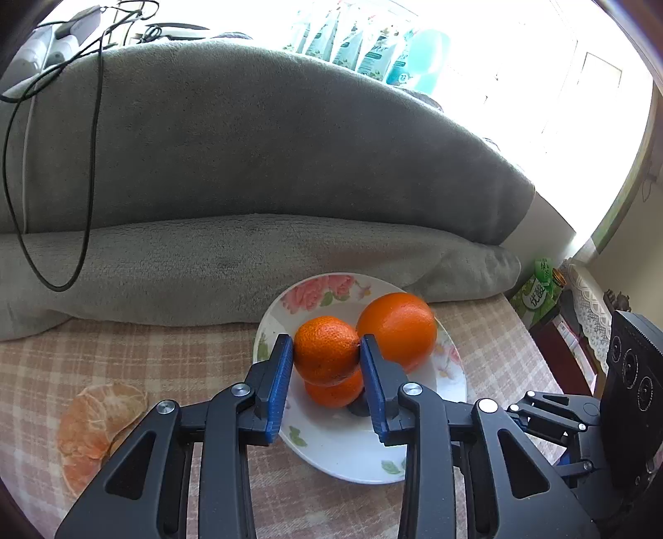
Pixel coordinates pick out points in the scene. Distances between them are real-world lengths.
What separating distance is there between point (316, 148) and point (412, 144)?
3.37 inches

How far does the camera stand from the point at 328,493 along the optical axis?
0.417 ft

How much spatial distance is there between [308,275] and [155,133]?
161 mm

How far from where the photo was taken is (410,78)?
0.41 meters

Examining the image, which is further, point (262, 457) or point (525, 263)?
point (525, 263)

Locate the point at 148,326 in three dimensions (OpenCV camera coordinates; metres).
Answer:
(-0.145, 0.041, 0.167)

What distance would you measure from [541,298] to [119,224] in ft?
2.84

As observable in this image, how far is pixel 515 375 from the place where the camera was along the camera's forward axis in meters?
0.26

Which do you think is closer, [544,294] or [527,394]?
[527,394]

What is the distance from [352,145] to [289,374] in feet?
0.54

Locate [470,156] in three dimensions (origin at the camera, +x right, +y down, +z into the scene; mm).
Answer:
(149, -124, 214)

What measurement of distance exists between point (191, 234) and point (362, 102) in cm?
15.3

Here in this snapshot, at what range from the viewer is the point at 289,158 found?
0.17 m

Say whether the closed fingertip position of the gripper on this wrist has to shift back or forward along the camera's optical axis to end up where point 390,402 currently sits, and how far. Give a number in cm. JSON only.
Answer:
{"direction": "back", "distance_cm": 5.7}

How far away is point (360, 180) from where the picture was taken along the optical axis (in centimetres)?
20.3

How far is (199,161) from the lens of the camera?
0.474 ft

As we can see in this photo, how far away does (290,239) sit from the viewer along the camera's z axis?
195 mm

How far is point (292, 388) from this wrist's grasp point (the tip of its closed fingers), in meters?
0.06

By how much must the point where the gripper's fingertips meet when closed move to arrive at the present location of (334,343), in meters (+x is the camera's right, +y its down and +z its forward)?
(0.004, -0.004, -0.017)

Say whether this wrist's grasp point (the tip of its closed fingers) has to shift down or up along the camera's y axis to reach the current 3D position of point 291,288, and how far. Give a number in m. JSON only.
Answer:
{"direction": "up", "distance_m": 0.025}

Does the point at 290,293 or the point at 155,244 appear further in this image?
the point at 290,293

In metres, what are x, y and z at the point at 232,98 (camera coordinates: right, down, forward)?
(-0.058, -0.110, 0.122)

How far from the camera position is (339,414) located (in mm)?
165

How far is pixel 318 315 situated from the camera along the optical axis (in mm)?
212

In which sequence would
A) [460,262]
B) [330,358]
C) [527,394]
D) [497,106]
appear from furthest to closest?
[497,106] > [460,262] > [527,394] > [330,358]

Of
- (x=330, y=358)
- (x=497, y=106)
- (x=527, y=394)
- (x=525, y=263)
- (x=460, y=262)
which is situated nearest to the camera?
(x=330, y=358)

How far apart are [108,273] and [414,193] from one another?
0.27 meters
